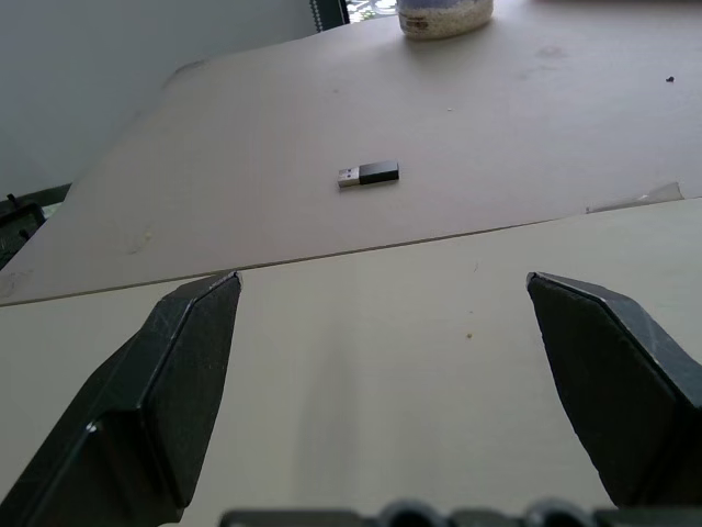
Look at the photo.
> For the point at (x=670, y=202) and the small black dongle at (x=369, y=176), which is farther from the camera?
small black dongle at (x=369, y=176)
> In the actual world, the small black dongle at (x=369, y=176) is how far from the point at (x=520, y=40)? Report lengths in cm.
20.8
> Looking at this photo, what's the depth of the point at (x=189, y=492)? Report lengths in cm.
7.0
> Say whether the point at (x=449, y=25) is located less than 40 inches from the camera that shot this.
Yes.
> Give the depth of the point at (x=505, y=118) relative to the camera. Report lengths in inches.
10.4
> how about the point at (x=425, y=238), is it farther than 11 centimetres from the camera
Yes.
